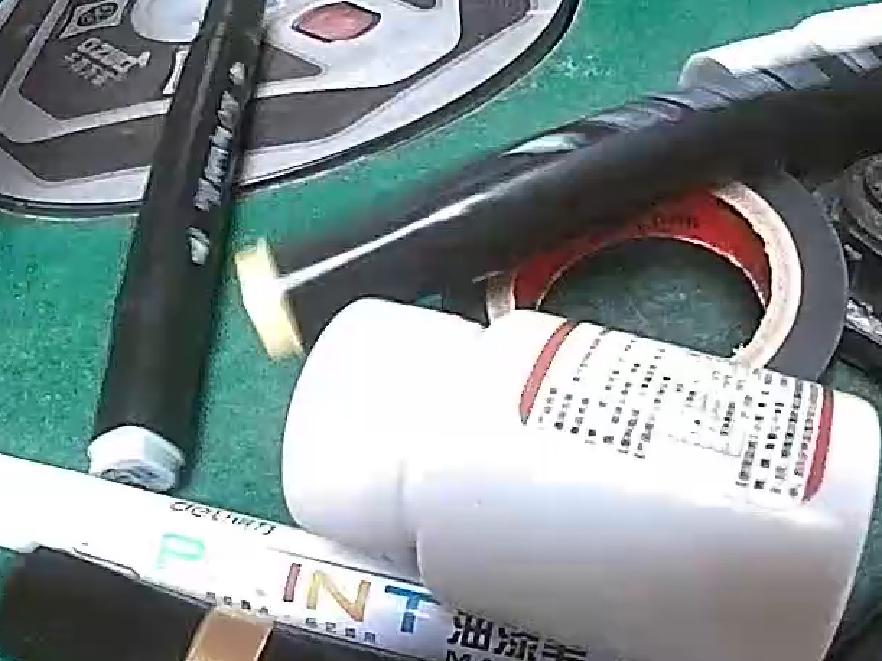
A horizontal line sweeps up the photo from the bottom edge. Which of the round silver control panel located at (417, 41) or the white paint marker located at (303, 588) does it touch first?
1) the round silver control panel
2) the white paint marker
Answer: 2) the white paint marker
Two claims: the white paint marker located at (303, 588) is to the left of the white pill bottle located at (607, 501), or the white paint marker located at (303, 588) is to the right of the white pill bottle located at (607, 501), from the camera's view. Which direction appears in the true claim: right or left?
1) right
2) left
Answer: 2) left
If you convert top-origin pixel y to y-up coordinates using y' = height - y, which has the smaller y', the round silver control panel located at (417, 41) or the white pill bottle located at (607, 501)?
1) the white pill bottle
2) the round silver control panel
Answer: 1) the white pill bottle
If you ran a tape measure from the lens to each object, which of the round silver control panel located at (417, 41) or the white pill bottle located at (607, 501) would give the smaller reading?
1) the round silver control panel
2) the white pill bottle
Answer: 2) the white pill bottle
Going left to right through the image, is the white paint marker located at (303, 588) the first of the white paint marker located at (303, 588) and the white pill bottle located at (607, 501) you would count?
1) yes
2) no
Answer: 1) yes
